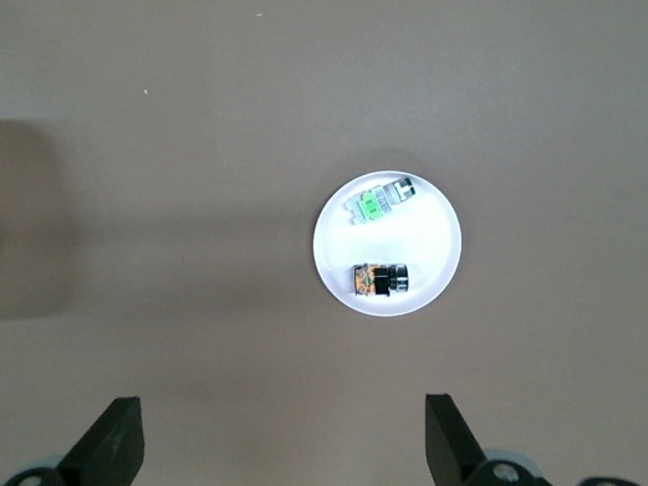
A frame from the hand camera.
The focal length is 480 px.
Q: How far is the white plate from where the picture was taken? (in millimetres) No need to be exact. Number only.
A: 618
